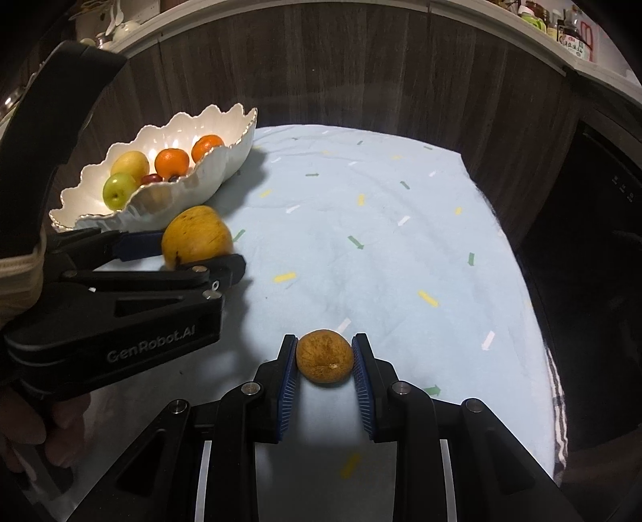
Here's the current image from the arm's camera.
**Tell me the width of the small brown fruit at (324, 355) in the real world.**
Looks like 0.026 m.

**Please tell me the depth of the bowl at (150, 209) as seen from the camera.**
Depth: 0.149 m.

**I'd like the distance from the camera to the green apple at (121, 185).**
Roughly 0.195 m from the viewpoint.

**Work out how far the light blue cloth is from the camera's viewpoint.**
I'd estimate 0.160 m.

